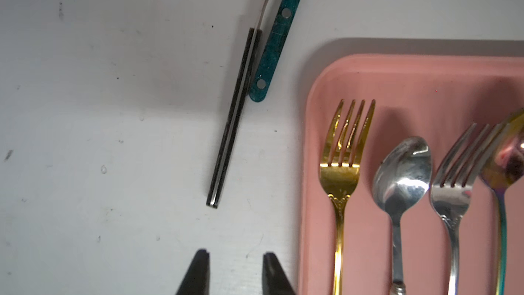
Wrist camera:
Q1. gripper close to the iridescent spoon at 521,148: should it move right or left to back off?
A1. left

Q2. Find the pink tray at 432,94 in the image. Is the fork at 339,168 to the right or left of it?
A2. left

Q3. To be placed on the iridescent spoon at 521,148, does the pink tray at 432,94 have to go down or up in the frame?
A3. down

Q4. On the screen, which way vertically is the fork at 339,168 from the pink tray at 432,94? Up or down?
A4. down

